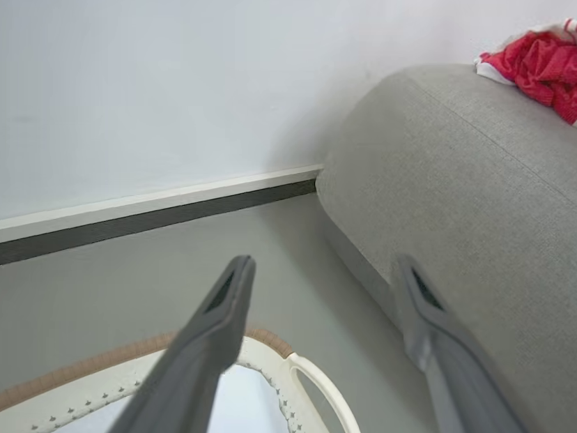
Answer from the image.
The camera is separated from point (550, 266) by 30.2 centimeters.
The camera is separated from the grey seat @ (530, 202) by 31.8 centimeters.
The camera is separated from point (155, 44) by 38.3 centimeters.
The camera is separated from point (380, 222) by 45.3 centimeters.
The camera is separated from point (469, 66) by 46.0 centimeters.
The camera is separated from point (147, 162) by 48.1 centimeters.
